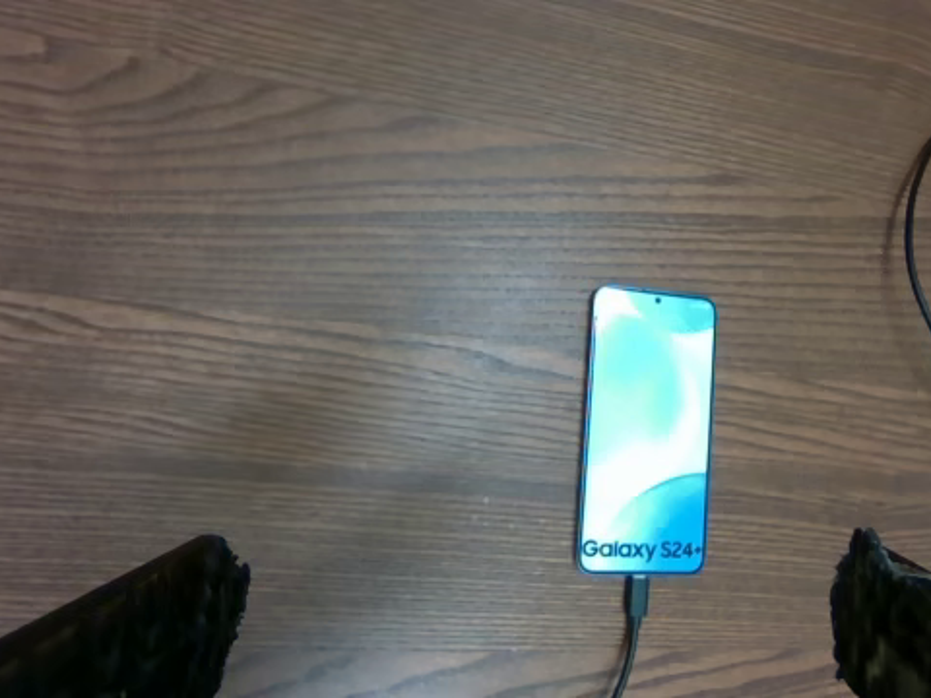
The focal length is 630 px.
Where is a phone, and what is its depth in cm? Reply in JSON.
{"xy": [654, 326], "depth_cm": 35.7}
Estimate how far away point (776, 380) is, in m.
0.385
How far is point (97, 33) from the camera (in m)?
0.303
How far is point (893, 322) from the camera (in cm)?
41.0
